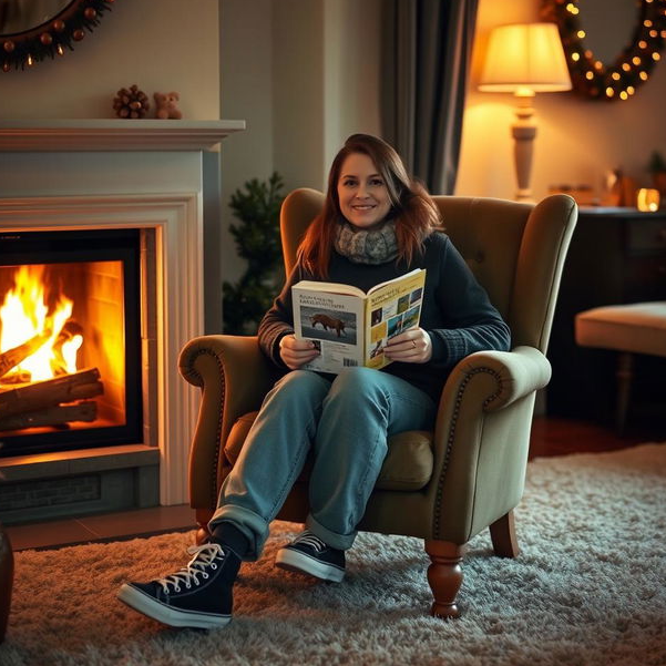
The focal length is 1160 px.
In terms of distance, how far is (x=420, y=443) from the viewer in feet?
8.32

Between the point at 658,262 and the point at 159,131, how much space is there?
2303 millimetres

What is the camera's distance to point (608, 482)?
3.71m

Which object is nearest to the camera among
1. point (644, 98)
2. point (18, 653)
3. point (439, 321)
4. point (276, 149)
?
point (18, 653)

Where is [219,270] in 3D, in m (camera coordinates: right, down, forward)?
(-0.34, -0.19, 3.50)

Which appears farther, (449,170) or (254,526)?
(449,170)

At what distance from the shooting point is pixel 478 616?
255 cm

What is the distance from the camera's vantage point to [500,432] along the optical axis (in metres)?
2.64

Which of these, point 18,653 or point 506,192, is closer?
point 18,653

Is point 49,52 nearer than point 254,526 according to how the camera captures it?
No

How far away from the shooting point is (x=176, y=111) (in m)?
3.34

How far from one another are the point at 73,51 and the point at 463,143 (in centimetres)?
189

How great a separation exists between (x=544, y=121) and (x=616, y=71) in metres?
0.41

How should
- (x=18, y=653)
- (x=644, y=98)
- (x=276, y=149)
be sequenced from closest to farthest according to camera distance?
(x=18, y=653)
(x=276, y=149)
(x=644, y=98)

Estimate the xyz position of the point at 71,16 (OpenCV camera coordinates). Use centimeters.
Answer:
(-72, -88, 319)

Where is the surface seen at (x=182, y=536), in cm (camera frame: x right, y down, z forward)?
(-41, 55, 312)

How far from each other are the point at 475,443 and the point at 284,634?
58 cm

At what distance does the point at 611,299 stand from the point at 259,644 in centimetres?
266

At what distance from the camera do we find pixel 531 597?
8.76 ft

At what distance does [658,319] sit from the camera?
4.23 meters

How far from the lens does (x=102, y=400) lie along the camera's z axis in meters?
3.58

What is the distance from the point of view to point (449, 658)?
2317 millimetres

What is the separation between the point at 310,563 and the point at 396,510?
22 cm
